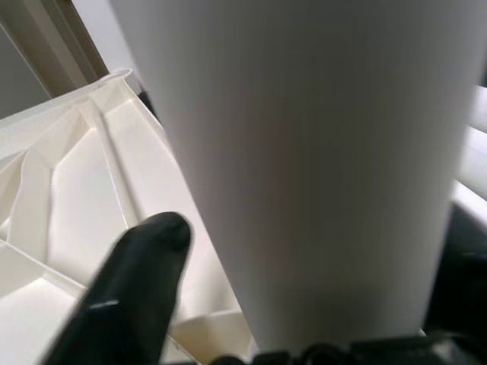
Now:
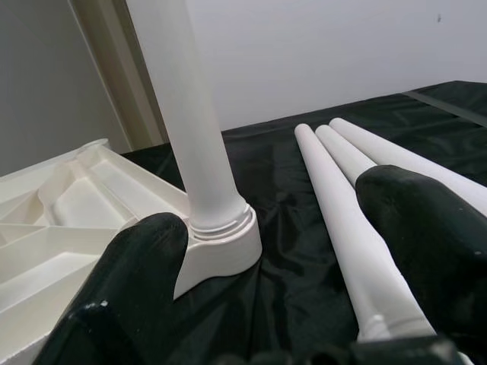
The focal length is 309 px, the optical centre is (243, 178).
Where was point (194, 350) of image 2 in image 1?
out of view
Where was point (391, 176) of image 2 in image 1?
on the gripper
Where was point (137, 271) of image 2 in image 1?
on the gripper
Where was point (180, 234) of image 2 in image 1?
on the gripper
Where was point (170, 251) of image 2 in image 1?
on the gripper
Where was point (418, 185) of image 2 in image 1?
on the gripper
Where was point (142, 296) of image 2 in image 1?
on the gripper
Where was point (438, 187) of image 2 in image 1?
on the gripper
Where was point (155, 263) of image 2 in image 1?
on the gripper
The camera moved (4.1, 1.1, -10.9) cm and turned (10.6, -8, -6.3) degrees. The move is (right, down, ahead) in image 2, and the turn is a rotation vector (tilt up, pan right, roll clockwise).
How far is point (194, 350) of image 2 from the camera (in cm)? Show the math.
Match in image 1: out of view, so can't triangulate
Depth by eye ≈ 15.3 cm
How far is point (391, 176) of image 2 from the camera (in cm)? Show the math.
Match in image 1: it moves with the camera, so can't triangulate
Depth by eye ≈ 8.5 cm
